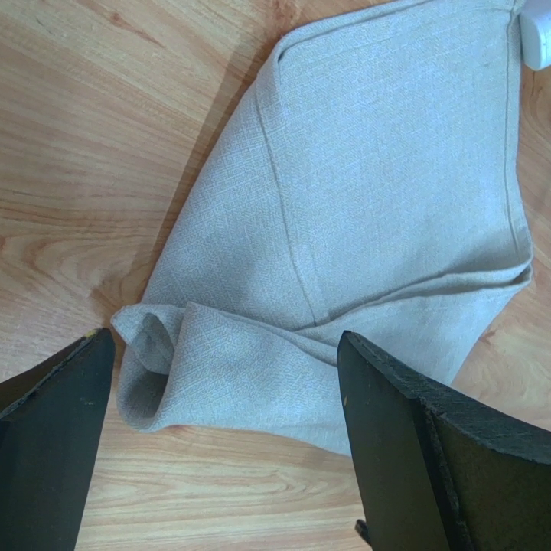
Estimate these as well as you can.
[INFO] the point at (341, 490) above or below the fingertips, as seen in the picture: below
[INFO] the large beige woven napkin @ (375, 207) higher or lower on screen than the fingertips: higher
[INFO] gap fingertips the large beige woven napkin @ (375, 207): 14.1 centimetres
